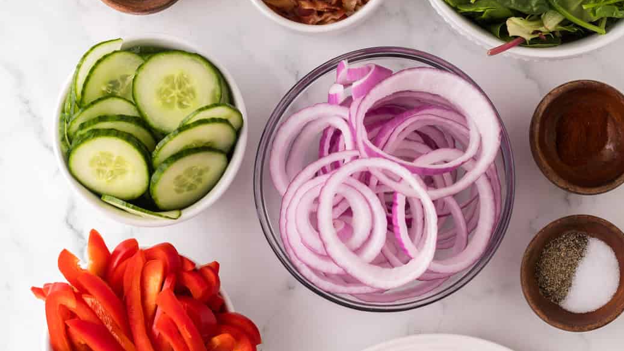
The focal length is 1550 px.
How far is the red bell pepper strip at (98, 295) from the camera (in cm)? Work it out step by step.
Opposite edges: (60, 253), (128, 329)
Real size ≈ 6.0 cm
Size in pixels = sqrt((128 - 60)^2 + (329 - 253)^2) = 102 px
Depth = focal length * real size / size in pixels = 1550 * 6.0 / 102 = 91.2 cm
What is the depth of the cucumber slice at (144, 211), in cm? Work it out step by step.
Opposite edges: (101, 202), (180, 218)
Real size ≈ 4.8 cm
Size in pixels = sqrt((180 - 101)^2 + (218 - 202)^2) = 81 px
Depth = focal length * real size / size in pixels = 1550 * 4.8 / 81 = 91.9 cm
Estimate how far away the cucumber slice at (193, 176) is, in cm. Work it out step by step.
Opposite edges: (150, 197), (227, 158)
Real size ≈ 5.1 cm
Size in pixels = sqrt((227 - 150)^2 + (197 - 158)^2) = 86 px
Depth = focal length * real size / size in pixels = 1550 * 5.1 / 86 = 91.9 cm
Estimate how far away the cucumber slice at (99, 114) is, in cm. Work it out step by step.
Opposite edges: (66, 129), (138, 112)
Real size ≈ 4.4 cm
Size in pixels = sqrt((138 - 66)^2 + (129 - 112)^2) = 74 px
Depth = focal length * real size / size in pixels = 1550 * 4.4 / 74 = 92.2 cm
